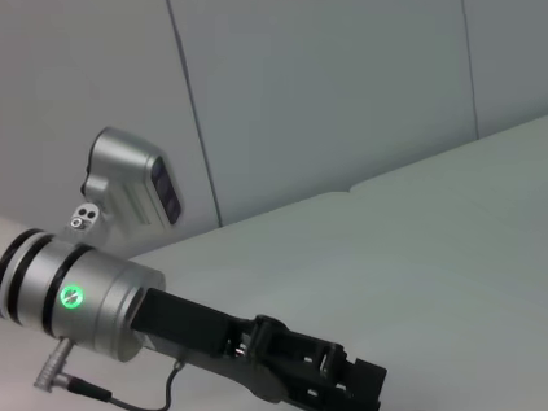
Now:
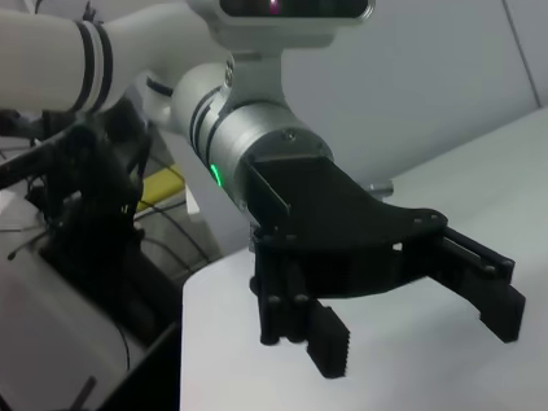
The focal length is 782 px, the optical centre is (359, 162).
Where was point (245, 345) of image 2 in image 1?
out of view
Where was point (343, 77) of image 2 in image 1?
[19, 175]
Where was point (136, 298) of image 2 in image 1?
out of view
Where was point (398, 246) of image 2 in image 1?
moved
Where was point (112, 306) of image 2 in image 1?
out of view
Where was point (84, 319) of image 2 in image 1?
out of view
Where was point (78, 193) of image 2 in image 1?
out of view
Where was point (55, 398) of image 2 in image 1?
out of view
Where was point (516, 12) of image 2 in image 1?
[207, 135]
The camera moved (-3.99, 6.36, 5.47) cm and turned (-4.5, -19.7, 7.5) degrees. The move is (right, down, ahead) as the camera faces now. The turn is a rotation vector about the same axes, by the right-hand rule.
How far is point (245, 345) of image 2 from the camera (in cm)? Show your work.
In image 1: out of view, so can't triangulate
Estimated depth ≈ 63.1 cm
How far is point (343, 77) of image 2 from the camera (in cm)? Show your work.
In image 1: (19, 175)
Lens distortion: small
Without the rotation = (19, 175) rotated by (4.5, 19.7, -7.5) degrees = (307, 138)
Disparity in y = 138 − 77 = 61 px
Pixels from centre = 138 − 162 = -24 px
Depth = (focal length × move down − pixels from centre × move ahead) / disparity = (782 × 6.36 − (-24) × 5.47) / 61 = (4973.52 − (-131.28)) / 61 = 5104.8 / 61 = 83.7 cm
